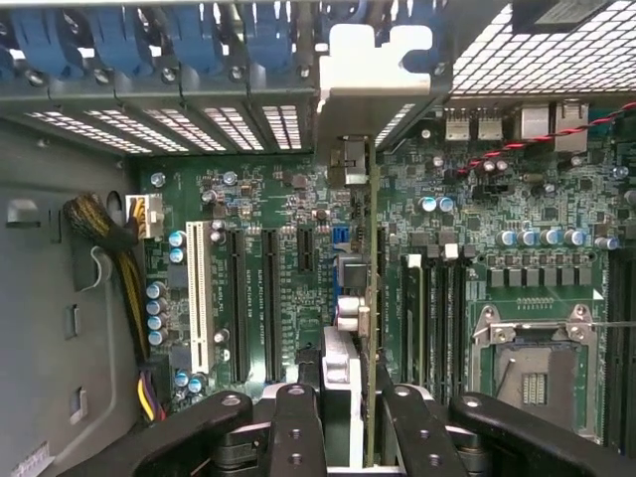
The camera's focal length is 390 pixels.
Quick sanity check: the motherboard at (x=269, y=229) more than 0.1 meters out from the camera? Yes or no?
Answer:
yes
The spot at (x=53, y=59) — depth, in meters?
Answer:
0.107 meters
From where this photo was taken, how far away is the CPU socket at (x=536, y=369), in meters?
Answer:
0.232 meters
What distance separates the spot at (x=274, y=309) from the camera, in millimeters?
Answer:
230 millimeters
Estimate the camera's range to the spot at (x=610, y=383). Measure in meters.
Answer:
0.231 meters
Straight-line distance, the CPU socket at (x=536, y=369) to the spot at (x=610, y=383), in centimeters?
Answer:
4.5 centimeters
